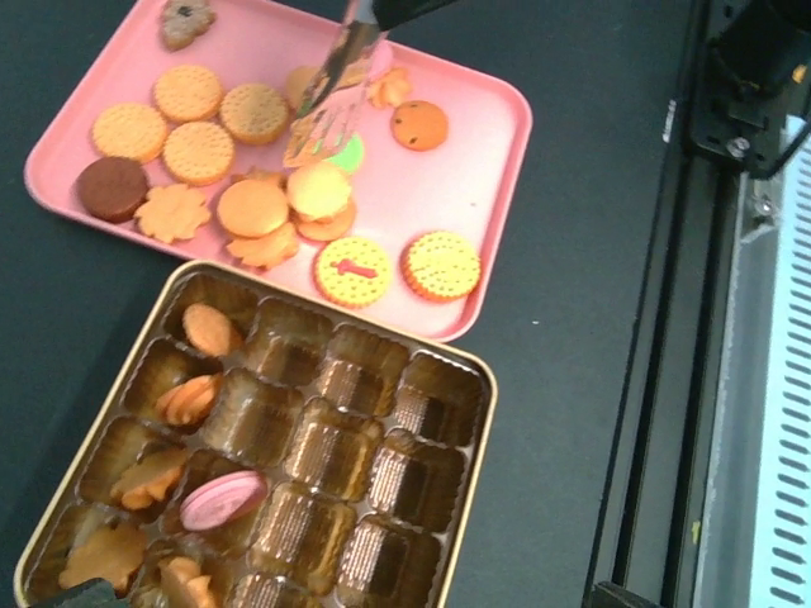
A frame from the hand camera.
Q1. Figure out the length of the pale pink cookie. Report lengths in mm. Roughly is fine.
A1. 43 mm

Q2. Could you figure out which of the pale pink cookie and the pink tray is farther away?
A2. the pink tray

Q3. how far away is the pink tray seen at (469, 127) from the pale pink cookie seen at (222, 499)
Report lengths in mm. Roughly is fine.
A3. 306 mm

